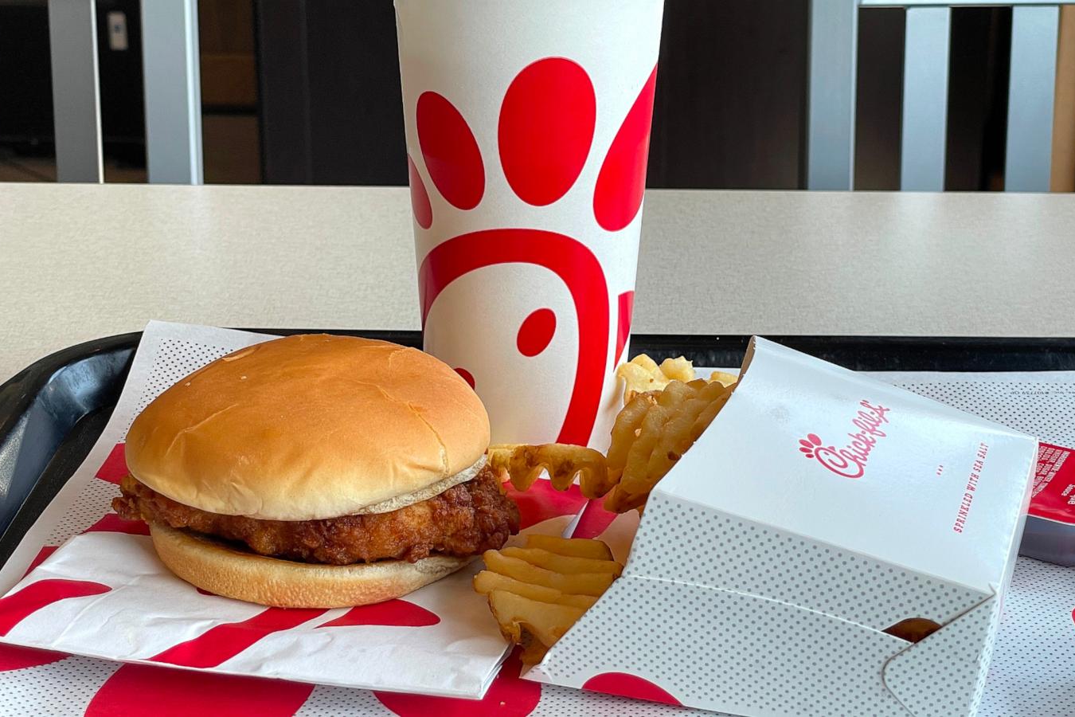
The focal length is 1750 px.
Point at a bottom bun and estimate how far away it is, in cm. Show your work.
Location: (291, 574)
Edges: (163, 562), (469, 562)
Size in pixels = 469 − 163 = 306 px
Real size ≈ 8.8 cm
Distance = focal length × real size ÷ size in pixels = 1750 × 8.8 ÷ 306 = 50.3 cm
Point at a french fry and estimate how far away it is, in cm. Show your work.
Location: (545, 589)
Edges: (494, 617), (611, 550)
Size in pixels = √((611 − 494)² + (617 − 550)²) = 135 px
Real size ≈ 3.7 cm
Distance = focal length × real size ÷ size in pixels = 1750 × 3.7 ÷ 135 = 48.0 cm
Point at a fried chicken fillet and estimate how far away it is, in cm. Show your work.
Location: (349, 536)
Edges: (112, 505), (517, 528)
Size in pixels = √((517 − 112)² + (528 − 505)²) = 406 px
Real size ≈ 11.9 cm
Distance = focal length × real size ÷ size in pixels = 1750 × 11.9 ÷ 406 = 51.3 cm
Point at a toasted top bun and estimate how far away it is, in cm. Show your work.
Location: (310, 432)
Edges: (127, 444), (488, 419)
Size in pixels = √((488 − 127)² + (444 − 419)²) = 362 px
Real size ≈ 10.6 cm
Distance = focal length × real size ÷ size in pixels = 1750 × 10.6 ÷ 362 = 51.2 cm
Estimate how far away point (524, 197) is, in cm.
57.9
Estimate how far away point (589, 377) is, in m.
0.617
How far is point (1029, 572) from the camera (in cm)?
54.8
